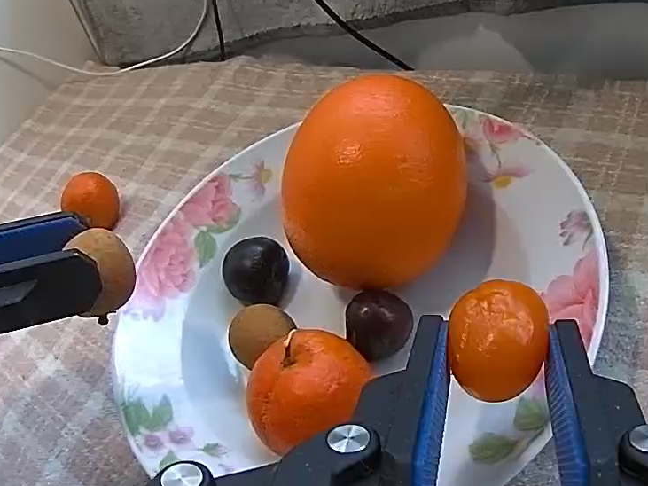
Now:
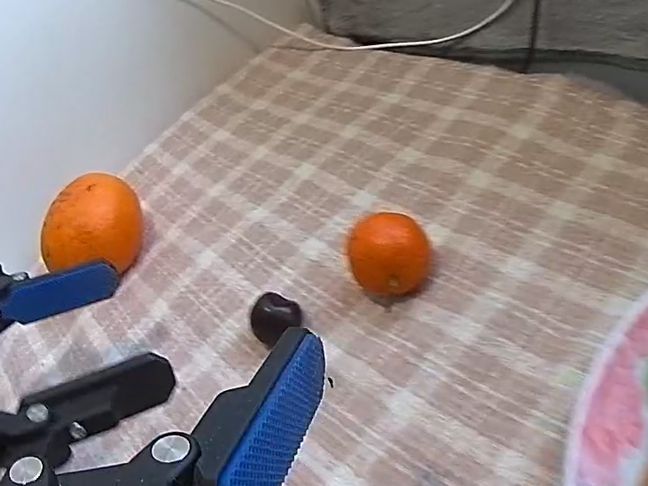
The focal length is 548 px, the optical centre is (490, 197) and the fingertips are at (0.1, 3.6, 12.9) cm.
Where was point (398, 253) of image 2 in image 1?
[87, 197]
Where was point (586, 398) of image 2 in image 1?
[143, 256]
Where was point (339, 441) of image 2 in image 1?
[51, 338]
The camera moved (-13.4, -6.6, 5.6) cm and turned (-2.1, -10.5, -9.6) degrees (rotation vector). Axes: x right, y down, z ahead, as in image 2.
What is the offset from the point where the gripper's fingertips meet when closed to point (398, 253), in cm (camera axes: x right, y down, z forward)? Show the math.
Match in image 1: (87, 197)
Lens distortion: too large to triangulate
Estimated depth ≈ 22.4 cm
Right of the camera = (x - centre x) × depth / focal length = (398 - 490) × 22.4 / 548 = -3.8 cm
Down from the camera = (y - centre y) × depth / focal length = (253 - 197) × 22.4 / 548 = 2.3 cm
From the fingertips = (right, down, depth) - fingertips = (-3.8, 2.3, 22.4) - (0.1, 3.6, 12.9) = (-3.9, -1.3, 9.5) cm
Between the fingers? no
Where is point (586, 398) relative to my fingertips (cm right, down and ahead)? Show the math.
Match in image 1: (143, 256)
Lens distortion: too large to triangulate
Estimated depth ≈ 15.7 cm
Right of the camera ≈ 2.9 cm
Down from the camera ≈ 6.1 cm
From the fingertips = (right, down, depth) - fingertips = (2.9, 6.1, 15.7) - (0.1, 3.6, 12.9) = (2.8, 2.5, 2.8) cm
Between the fingers? no
